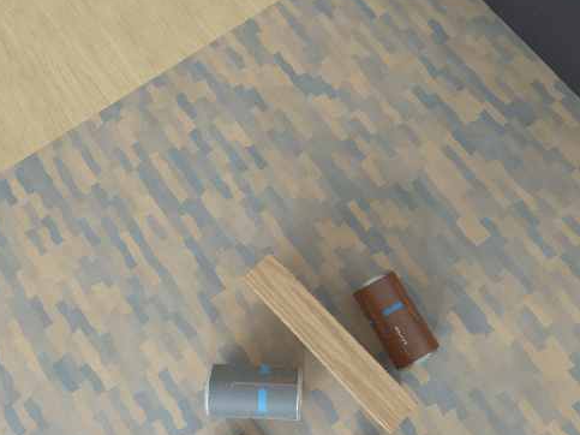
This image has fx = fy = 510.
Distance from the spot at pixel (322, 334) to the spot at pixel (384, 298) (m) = 0.119
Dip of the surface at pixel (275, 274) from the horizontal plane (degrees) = 0
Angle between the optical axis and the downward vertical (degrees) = 16
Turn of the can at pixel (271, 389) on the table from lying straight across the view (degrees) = 2
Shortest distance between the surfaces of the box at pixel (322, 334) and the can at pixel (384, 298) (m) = 0.020
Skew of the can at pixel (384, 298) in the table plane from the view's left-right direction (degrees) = 61
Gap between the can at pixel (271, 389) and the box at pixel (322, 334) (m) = 0.025
